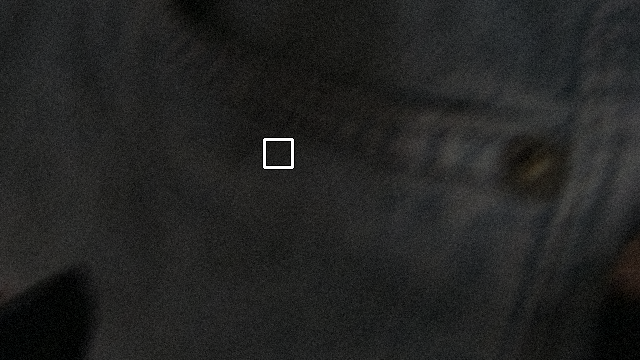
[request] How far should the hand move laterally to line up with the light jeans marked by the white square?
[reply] 0.5 cm left.
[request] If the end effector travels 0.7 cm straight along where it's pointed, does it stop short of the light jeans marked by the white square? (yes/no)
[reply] Yes.
